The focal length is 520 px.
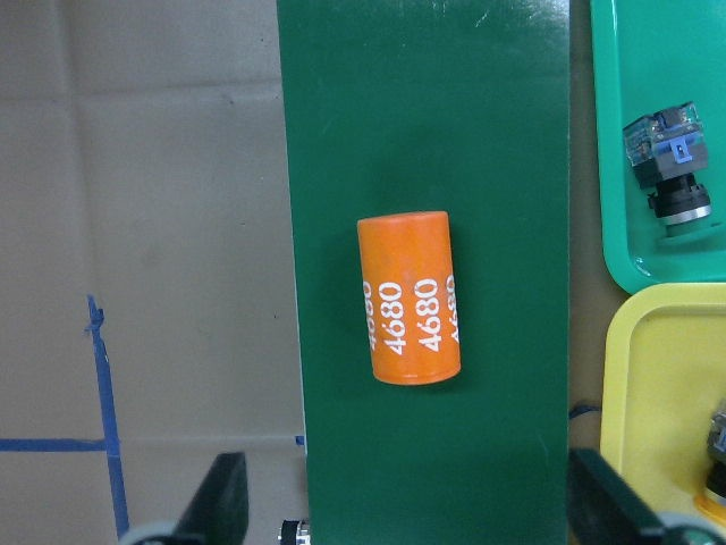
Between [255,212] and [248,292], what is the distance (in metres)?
0.06

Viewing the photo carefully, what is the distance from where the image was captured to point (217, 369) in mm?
376

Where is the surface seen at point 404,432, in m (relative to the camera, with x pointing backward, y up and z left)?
(-0.296, -0.092, -0.020)

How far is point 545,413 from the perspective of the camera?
29.0cm

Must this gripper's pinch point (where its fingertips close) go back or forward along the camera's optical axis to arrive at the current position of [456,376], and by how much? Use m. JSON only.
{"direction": "forward", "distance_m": 0.131}

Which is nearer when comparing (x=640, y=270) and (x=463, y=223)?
(x=463, y=223)

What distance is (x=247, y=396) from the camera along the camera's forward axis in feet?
1.24

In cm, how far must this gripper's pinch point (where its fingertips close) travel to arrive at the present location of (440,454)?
14.7

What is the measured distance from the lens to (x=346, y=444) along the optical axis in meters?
0.30

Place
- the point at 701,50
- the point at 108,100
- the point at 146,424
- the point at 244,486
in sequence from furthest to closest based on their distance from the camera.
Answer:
the point at 146,424 → the point at 108,100 → the point at 701,50 → the point at 244,486

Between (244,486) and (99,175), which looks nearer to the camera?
(244,486)

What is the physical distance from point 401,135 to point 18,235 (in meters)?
0.29

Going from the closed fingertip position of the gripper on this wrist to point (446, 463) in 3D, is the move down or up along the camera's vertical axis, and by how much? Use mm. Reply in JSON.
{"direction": "down", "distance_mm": 50}

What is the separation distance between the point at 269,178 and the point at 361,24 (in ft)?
0.41

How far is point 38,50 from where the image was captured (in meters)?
0.35

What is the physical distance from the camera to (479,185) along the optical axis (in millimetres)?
276

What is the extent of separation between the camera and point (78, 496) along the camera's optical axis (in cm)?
39.6

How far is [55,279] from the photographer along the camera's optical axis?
374 millimetres

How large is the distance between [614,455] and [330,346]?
0.650 feet

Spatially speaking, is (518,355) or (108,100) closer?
(518,355)

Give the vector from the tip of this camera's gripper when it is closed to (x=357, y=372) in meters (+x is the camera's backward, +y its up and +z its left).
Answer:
(-0.134, 0.002, 0.017)

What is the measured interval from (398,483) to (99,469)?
240 millimetres

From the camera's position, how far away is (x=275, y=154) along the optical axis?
0.35m

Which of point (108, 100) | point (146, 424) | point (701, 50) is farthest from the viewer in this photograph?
point (146, 424)

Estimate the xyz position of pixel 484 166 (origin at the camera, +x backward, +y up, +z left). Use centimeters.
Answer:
(-27.5, 5.4, -6.0)

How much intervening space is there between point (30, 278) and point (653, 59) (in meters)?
0.45

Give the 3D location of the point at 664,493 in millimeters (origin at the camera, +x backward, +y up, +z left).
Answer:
(-365, -157, -206)
